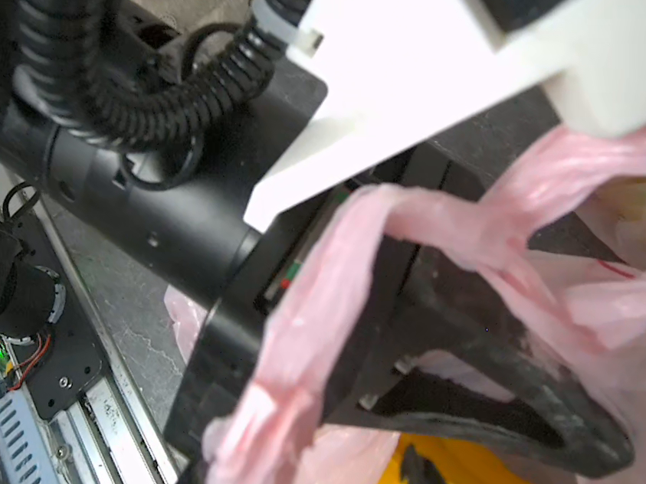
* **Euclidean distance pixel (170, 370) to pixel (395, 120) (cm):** 42.2
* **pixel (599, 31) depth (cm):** 6.3
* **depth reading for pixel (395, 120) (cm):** 8.1
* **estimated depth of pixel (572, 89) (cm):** 6.8
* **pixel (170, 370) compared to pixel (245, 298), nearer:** pixel (245, 298)
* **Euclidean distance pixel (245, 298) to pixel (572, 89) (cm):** 6.7
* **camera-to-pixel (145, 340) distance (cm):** 47.4
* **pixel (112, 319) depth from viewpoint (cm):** 48.7
